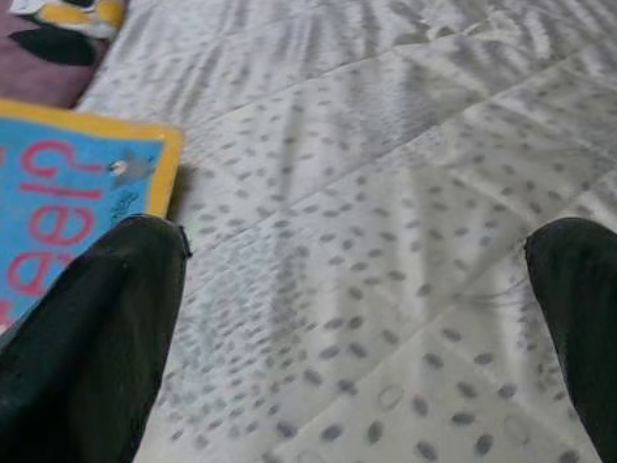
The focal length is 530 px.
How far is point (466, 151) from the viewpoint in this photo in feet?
1.096

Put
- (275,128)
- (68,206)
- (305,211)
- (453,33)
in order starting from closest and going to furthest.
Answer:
(68,206), (305,211), (275,128), (453,33)

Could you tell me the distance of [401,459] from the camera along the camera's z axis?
19.8cm

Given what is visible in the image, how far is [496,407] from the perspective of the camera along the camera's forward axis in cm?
21.4

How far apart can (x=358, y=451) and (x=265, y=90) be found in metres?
0.255

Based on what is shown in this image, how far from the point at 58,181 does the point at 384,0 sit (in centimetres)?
37.2

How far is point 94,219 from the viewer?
25.1 centimetres

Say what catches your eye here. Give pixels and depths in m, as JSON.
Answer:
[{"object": "book", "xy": [7, 209], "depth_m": 0.245}]

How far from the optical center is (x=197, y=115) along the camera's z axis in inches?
13.71

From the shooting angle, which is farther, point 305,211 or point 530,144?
point 530,144

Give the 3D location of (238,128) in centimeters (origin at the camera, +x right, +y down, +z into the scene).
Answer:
(-4.5, -6.6, 33.8)

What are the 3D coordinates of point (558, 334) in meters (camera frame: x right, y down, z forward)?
(0.044, 0.018, 0.094)

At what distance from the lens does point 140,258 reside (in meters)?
0.080

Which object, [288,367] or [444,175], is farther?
[444,175]

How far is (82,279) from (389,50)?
15.83 inches

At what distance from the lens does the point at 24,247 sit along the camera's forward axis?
235mm

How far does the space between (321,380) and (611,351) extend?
0.501 ft

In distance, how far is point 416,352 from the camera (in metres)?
0.229
